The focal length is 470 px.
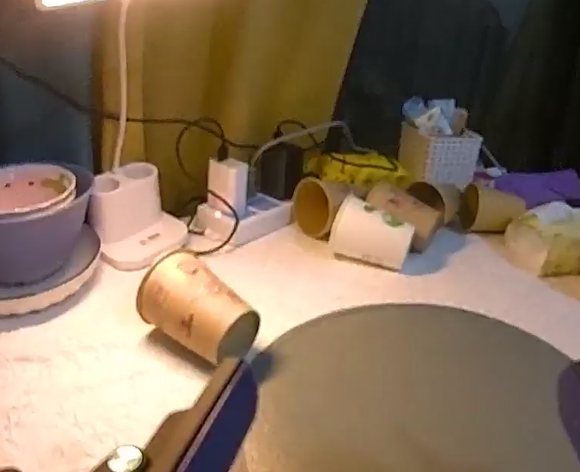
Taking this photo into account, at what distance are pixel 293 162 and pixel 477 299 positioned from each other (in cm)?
28.1

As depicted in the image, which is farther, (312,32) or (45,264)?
(312,32)

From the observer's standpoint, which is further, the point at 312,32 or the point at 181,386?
the point at 312,32

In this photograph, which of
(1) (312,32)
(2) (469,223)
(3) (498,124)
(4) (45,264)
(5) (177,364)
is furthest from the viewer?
(3) (498,124)

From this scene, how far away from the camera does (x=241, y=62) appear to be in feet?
1.719

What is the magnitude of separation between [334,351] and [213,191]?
259 millimetres

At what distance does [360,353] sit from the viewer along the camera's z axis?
0.376 meters

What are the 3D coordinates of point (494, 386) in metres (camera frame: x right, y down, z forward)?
(0.162, 0.124, 0.340)

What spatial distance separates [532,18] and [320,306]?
3.902 ft

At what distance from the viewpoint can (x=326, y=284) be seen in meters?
0.481

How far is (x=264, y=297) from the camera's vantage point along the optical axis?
0.449 m

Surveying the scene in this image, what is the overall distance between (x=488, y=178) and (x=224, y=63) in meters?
0.444

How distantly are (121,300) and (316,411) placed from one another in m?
0.215

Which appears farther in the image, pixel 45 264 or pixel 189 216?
pixel 189 216

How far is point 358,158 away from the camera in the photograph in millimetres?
659

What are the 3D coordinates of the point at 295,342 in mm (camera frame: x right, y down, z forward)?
(3, 89, 386)

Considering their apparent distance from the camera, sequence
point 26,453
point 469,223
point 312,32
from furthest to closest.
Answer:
point 469,223 → point 312,32 → point 26,453

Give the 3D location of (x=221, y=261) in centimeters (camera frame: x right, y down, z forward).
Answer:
(-7.5, 2.7, 50.5)

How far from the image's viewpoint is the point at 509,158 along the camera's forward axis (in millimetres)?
1311

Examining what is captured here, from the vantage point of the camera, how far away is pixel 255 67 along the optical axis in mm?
533

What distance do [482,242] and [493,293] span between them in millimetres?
132

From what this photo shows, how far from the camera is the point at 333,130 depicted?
0.664 m

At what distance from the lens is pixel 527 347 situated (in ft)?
1.263
